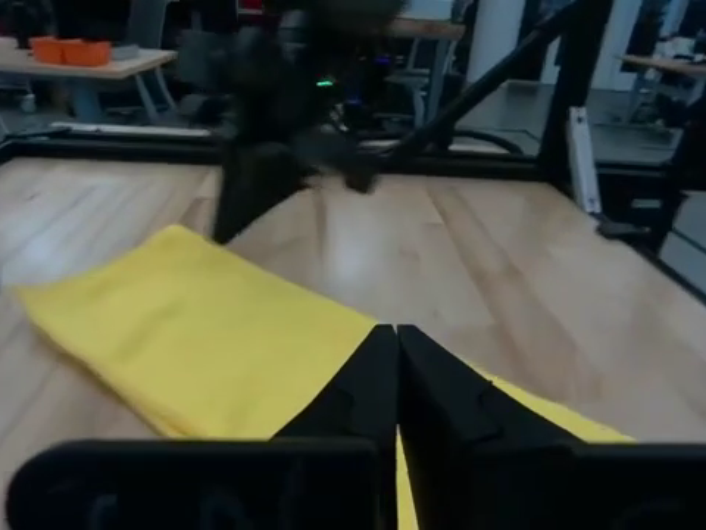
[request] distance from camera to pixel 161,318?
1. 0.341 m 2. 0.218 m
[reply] 1. 0.341 m
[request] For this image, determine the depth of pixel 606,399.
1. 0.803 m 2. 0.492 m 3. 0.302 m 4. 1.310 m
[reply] 3. 0.302 m
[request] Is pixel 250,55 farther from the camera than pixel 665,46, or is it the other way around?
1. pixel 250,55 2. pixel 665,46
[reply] 2. pixel 665,46
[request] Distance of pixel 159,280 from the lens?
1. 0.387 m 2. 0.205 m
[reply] 1. 0.387 m
